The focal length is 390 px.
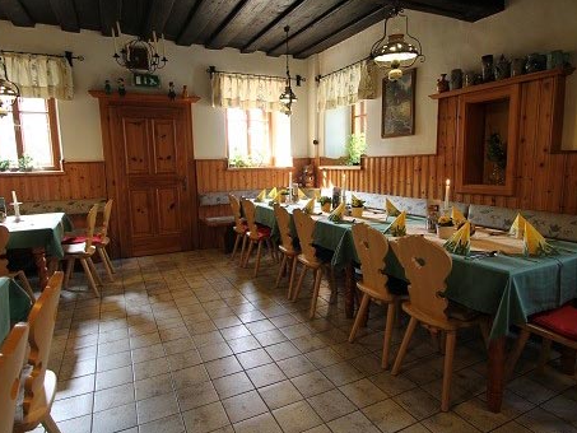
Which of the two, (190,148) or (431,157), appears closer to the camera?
(431,157)

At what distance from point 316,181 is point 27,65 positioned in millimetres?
4352

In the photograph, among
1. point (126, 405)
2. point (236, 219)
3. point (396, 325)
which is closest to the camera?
point (126, 405)

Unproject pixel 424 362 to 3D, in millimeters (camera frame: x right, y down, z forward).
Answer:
(903, 967, 2554)

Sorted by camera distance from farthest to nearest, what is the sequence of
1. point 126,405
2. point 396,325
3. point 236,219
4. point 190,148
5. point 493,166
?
point 190,148 > point 236,219 > point 493,166 > point 396,325 > point 126,405

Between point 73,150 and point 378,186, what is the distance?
4.17 meters

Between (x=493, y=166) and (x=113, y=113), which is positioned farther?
(x=113, y=113)

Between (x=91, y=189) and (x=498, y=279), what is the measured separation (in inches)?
201

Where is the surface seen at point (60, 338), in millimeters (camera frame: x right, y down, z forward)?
(-1785, 952, 2984)

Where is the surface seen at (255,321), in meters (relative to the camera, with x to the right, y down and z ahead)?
(-0.28, 0.89, 3.23)

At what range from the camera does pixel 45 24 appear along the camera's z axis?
4.86 meters

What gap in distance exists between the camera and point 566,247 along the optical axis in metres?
2.34

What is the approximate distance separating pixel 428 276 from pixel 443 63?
315 centimetres

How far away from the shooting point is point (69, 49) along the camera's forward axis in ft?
16.5

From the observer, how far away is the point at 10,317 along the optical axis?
204 cm

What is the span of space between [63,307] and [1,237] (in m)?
0.94

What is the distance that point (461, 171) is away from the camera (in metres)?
4.16

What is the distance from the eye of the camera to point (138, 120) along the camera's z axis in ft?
17.8

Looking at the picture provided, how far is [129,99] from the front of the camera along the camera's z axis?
5292 mm

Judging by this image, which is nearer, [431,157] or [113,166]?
[431,157]

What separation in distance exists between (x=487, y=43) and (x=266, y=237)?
3064 mm

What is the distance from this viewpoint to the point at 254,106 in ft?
20.0

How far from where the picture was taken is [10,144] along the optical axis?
195 inches
